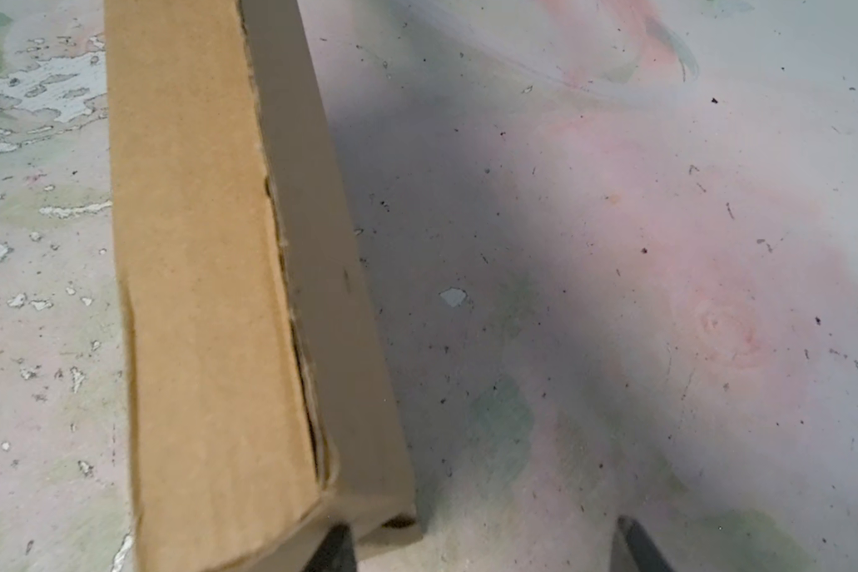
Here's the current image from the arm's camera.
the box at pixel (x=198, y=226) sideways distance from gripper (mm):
59 to the left
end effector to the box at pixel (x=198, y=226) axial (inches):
1.9
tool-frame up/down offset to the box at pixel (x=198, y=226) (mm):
33 up
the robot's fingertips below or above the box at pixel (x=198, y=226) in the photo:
below
